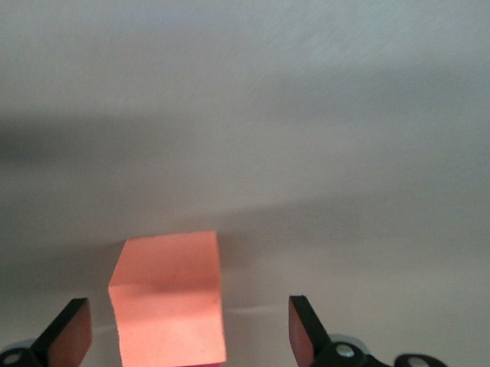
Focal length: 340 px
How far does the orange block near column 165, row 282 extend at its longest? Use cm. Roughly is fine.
8 cm
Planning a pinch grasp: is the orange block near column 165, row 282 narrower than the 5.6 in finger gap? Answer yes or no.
yes
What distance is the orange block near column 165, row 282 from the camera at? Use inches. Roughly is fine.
7 in
